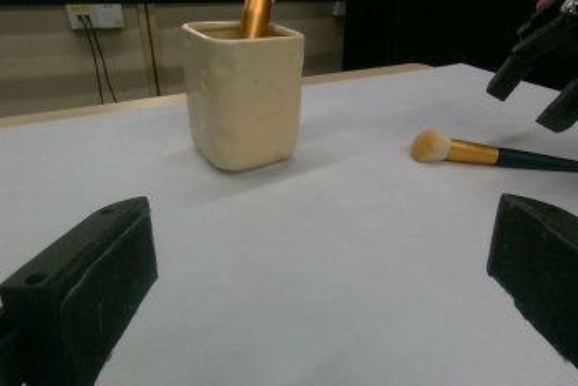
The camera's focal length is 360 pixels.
Tell me how wide the cup at pixel 241,94 is. Reply in plain English.
From the image, the width of the cup at pixel 241,94 is estimated at 9.4 cm.

